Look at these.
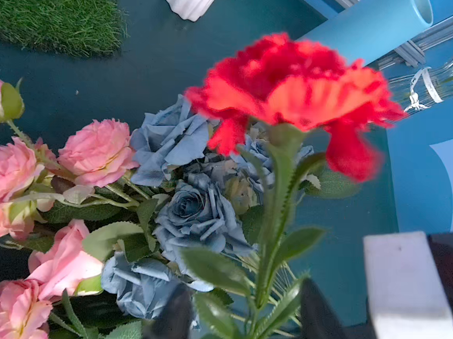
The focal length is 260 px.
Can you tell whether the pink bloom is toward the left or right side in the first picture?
Left.
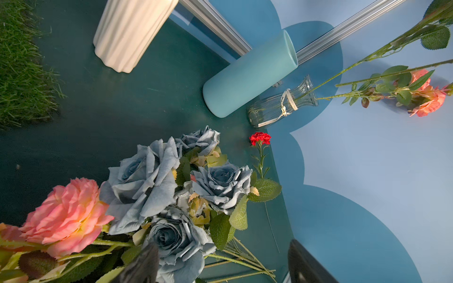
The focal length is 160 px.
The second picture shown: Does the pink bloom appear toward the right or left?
Left.
